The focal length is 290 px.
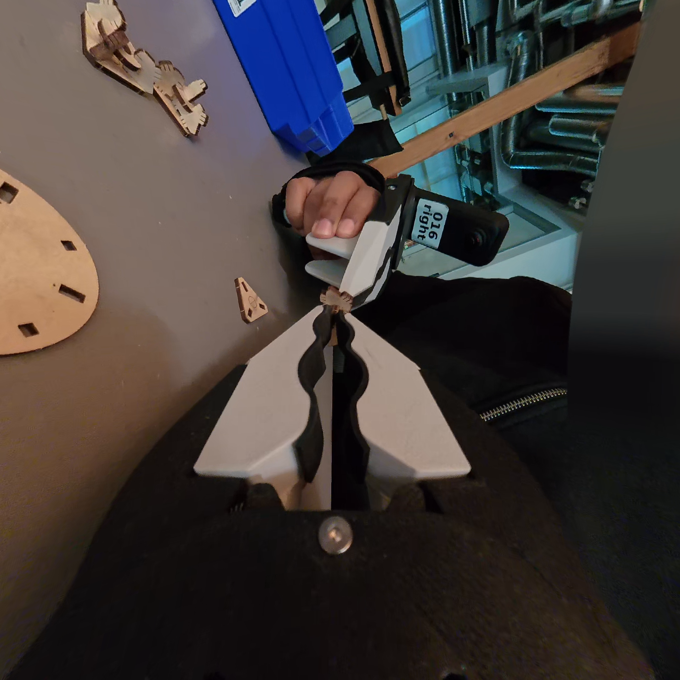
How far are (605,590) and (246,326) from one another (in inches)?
9.32

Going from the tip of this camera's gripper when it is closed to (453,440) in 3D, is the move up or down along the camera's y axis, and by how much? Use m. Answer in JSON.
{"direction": "down", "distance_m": 0.039}

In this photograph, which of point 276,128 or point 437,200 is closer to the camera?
point 437,200

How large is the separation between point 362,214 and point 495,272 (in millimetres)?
3130

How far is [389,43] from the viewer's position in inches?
47.81

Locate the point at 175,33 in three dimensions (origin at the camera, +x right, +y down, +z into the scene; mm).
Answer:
(-119, -223, 207)

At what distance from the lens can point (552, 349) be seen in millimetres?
259

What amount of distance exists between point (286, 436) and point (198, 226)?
13.5 cm

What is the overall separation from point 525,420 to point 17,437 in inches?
10.07

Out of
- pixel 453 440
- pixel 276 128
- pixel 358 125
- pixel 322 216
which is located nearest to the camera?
pixel 453 440

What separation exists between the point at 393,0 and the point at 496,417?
169.0 cm

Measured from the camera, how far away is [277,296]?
22.0 centimetres

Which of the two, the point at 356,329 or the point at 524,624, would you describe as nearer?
the point at 524,624

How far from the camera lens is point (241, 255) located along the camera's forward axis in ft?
0.616

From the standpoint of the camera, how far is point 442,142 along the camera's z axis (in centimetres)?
241.9

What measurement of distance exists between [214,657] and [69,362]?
0.079 m

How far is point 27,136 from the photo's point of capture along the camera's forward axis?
0.289 ft

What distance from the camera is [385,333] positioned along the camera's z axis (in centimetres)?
34.4

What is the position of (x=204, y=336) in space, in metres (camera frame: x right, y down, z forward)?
(-0.062, -0.002, 0.131)

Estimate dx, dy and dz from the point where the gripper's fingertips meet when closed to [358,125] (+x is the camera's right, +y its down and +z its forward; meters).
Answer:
(0.132, -1.481, 1.837)

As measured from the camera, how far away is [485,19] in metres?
3.619

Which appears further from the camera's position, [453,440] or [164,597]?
[453,440]

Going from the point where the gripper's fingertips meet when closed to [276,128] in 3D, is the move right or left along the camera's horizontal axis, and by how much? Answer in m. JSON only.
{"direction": "left", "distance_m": 0.081}

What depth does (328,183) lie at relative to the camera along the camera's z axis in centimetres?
23.6

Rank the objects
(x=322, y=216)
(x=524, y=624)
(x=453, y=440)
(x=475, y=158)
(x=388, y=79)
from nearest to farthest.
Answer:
(x=524, y=624) < (x=453, y=440) < (x=322, y=216) < (x=388, y=79) < (x=475, y=158)

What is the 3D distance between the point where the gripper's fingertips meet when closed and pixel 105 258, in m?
0.098

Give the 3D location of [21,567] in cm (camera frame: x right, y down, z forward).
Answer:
(-6.6, 4.7, 5.9)
